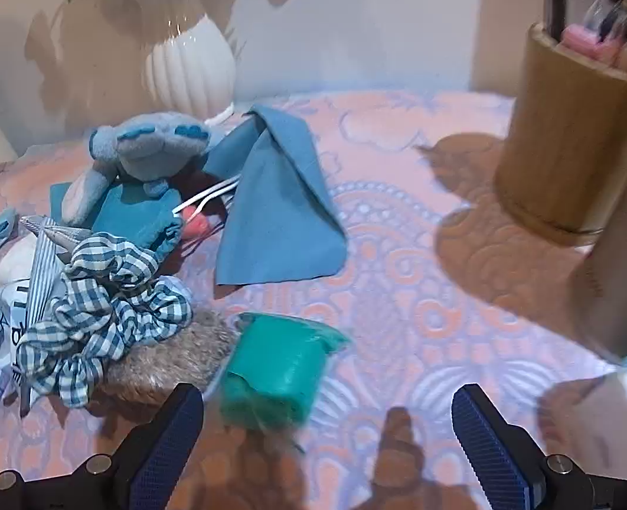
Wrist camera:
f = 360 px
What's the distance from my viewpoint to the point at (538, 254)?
187 mm

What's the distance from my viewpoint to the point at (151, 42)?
261 mm

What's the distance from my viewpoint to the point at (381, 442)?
135 mm

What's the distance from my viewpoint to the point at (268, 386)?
129 mm

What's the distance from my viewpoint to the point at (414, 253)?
198 mm

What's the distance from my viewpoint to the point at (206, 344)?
146 mm

